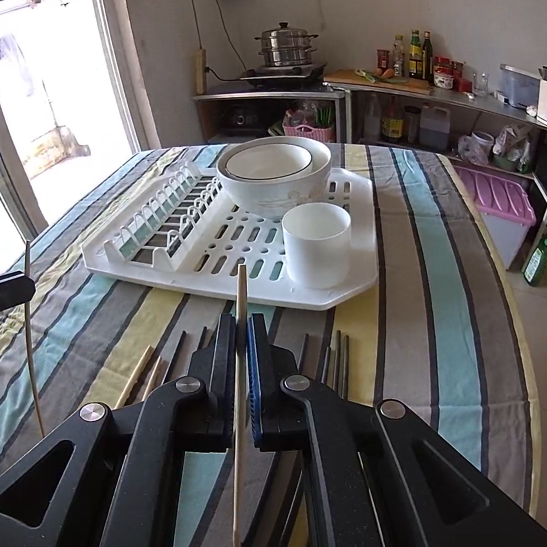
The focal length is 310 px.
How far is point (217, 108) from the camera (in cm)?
149.3
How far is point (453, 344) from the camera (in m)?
0.224
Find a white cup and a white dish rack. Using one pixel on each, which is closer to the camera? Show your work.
White cup: at (315, 228), depth ~ 30.4 cm
White dish rack: at (183, 237), depth ~ 40.9 cm
Comparison: 30.4 < 40.9
Closer: white cup
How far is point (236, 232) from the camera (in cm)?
40.3
